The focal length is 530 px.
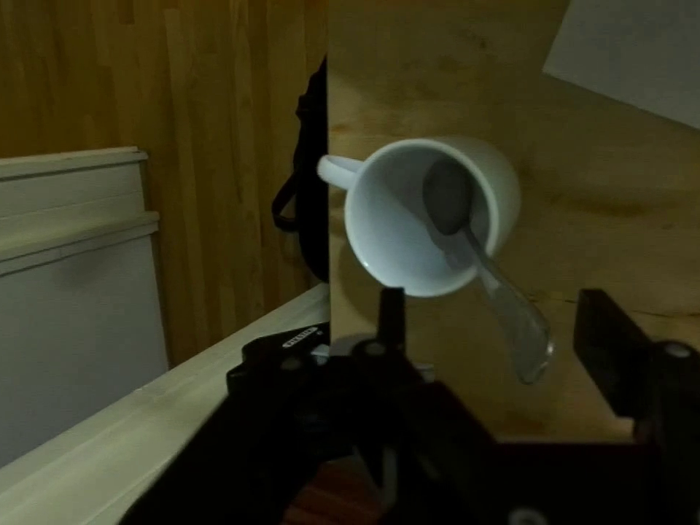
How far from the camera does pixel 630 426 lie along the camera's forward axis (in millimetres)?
342

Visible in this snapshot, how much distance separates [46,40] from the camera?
1.757m

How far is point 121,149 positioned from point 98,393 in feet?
2.390

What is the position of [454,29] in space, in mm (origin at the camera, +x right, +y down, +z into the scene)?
(65, -145, 329)

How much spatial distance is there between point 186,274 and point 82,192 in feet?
1.241

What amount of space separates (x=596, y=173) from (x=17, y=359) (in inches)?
59.74

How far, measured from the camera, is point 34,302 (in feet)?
4.712

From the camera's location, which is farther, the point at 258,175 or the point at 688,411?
the point at 258,175

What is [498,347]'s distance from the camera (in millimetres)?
370

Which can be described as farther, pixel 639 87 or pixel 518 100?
pixel 518 100

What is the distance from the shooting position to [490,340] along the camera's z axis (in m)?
0.372

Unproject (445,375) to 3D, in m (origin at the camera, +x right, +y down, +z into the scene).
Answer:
(0.072, 0.084, 0.396)

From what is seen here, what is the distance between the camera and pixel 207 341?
1.784m

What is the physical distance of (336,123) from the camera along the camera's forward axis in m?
0.381

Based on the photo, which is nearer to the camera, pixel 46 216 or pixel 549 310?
pixel 549 310

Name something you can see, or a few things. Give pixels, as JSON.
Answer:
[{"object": "spoon", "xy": [510, 305]}]

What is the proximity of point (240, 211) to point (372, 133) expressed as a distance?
49.58 inches

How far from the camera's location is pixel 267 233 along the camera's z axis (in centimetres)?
155.9
